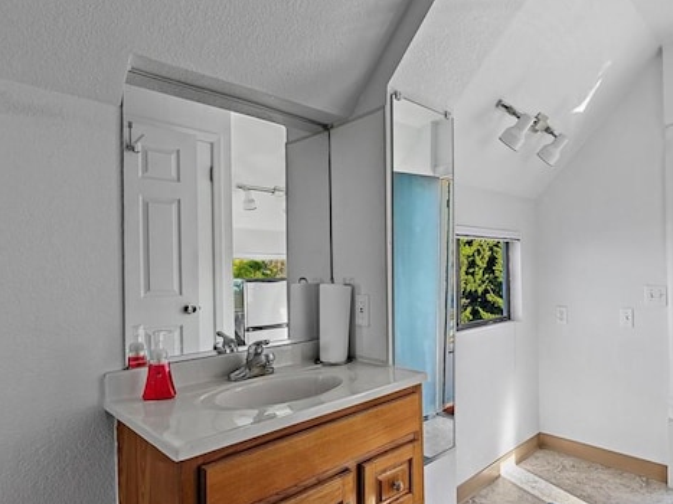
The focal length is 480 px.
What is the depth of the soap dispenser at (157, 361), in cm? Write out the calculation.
Edges: (159, 330), (158, 401)
Real span ≈ 19.5 cm
Span in pixels = sqrt((159 - 158)^2 + (401 - 330)^2) = 71 px
Depth = focal length * real span / span in pixels = 480 * 19.5 / 71 = 131.8 cm
